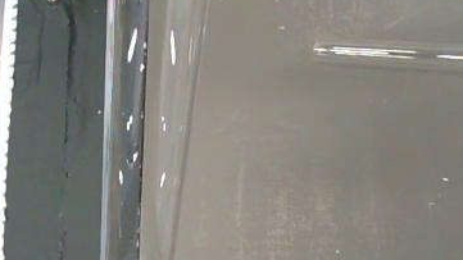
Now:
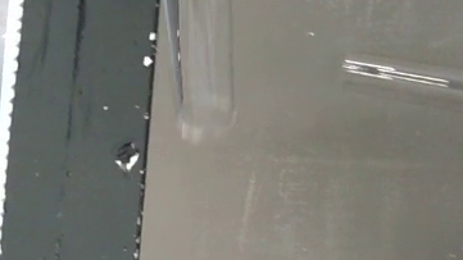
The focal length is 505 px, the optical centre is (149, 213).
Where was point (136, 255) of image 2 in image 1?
[137, 244]
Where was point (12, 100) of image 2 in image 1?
[9, 115]
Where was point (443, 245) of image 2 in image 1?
[421, 195]
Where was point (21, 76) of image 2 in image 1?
[17, 92]
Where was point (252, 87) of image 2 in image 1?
[233, 79]
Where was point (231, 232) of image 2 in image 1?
[227, 210]
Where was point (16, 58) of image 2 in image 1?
[11, 77]
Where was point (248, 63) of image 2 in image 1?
[228, 58]
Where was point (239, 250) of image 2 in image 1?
[236, 225]
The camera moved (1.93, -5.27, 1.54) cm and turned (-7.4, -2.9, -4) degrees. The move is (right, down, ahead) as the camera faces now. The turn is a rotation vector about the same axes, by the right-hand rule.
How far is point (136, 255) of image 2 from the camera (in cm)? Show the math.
Match in image 1: (137, 244)
Lens distortion: small
With the camera's turn undone = (137, 244) rotated by (7.4, 2.9, 4) degrees = (163, 179)
Parallax in y = 179 − 255 = -76 px
Pixels from centre = 179 − 213 = -34 px
Depth = (focal length × move down − pixels from centre × move ahead) ÷ parallax = (505 × (-5.27) − (-34) × 1.54) ÷ (-76) = (-2661.35 − (-52.36)) ÷ (-76) = -2608.99 ÷ (-76) = 34.3 cm
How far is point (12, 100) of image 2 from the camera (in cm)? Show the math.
Match in image 1: (9, 115)
Lens distortion: small
With the camera's turn undone = (9, 115) rotated by (7.4, 2.9, 4) degrees = (41, 38)
Parallax in y = 38 − 100 = -62 px
Pixels from centre = 38 − 213 = -175 px
Depth = (focal length × move down − pixels from centre × move ahead) ÷ parallax = (505 × (-5.27) − (-175) × 1.54) ÷ (-62) = (-2661.35 − (-269.5)) ÷ (-62) = -2391.85 ÷ (-62) = 38.6 cm
